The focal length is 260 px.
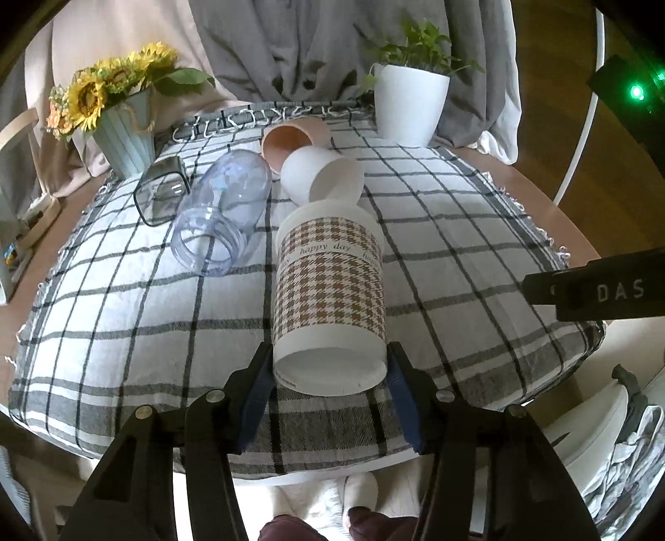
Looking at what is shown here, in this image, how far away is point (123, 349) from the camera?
153 millimetres

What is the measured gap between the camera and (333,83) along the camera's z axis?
1.411 feet

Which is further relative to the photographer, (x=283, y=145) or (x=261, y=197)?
(x=283, y=145)

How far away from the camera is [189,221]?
165 mm

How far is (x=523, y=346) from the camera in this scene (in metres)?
0.16

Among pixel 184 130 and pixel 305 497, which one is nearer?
pixel 184 130

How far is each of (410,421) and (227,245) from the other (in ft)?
0.56

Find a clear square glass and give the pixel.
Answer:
(162,193)

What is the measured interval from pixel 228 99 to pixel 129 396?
24.65 inches

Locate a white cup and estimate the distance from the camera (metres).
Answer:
(322, 178), 0.210 metres

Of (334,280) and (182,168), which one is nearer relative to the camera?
(334,280)

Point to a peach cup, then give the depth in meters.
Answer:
[290,141], 0.302 meters

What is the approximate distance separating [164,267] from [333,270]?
0.19m

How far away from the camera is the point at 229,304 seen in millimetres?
185

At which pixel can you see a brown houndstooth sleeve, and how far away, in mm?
(328, 286), 105 mm

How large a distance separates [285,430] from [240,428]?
0.08 m

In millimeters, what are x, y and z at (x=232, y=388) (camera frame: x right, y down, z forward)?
(-33, 36, 77)

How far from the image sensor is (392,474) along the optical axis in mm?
662

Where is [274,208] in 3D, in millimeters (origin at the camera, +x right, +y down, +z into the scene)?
(-59, -80, 265)

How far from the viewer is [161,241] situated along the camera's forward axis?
23.3 centimetres

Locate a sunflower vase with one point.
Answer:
(121, 133)

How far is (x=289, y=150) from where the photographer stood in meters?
0.31

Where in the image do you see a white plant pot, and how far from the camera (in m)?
(410, 104), 0.342 m
